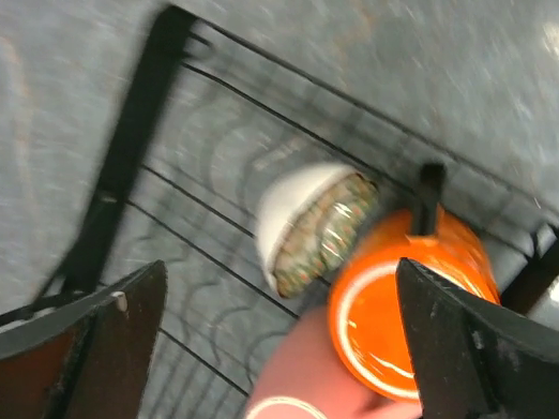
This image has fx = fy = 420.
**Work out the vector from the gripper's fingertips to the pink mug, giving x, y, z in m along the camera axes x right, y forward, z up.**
(0.015, 0.060, -0.083)

